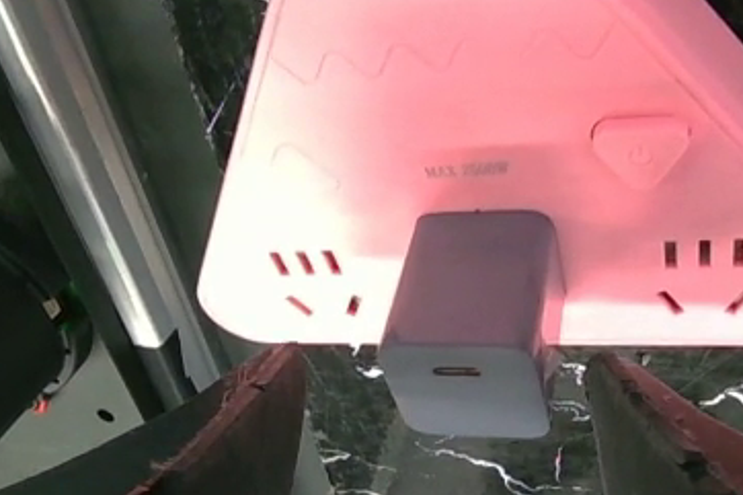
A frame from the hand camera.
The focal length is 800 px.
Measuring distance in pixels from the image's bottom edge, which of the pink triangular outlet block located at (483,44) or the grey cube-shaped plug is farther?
the pink triangular outlet block
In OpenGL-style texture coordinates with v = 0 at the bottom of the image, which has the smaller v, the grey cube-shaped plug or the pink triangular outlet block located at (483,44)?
the grey cube-shaped plug
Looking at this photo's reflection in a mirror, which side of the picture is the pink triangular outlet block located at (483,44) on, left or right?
left
